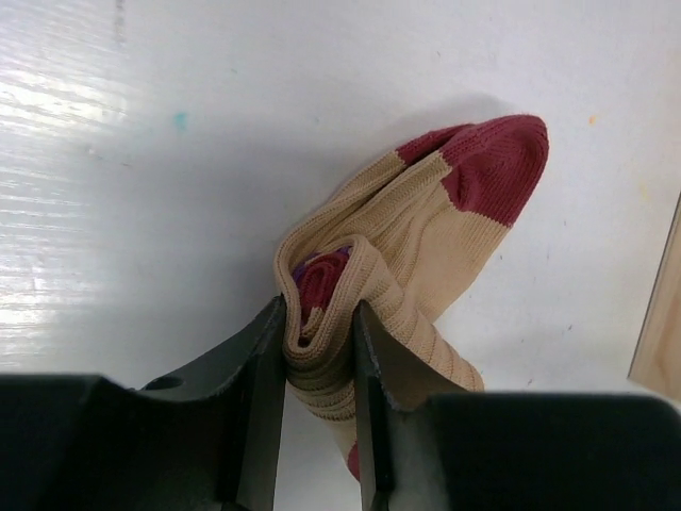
Please compute the straight-line distance between the point at (276, 451) and the point at (70, 302). In cm, please. Roughly is fine. Number only. 8
depth of the point at (584, 229)
In cm, please. Roughly is fine. Number only. 23
How far is it from the point at (122, 353) over to the point at (221, 76)? In cm, please. Roughly is fine. Number only. 10
What's the depth to the point at (70, 302)? In cm, please. Roughly is fine. Number only. 13
camera-to-point at (627, 276) minus camera-to-point at (276, 451)? In cm, please. Roughly is fine. Number only. 15
